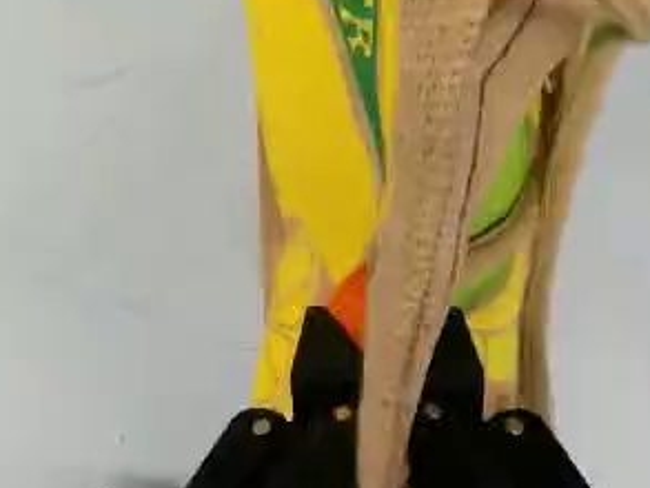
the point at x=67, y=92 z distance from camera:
0.682 m
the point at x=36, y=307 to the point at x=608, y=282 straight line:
0.761 m
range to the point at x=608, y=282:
0.680 m
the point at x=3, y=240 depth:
0.734 m
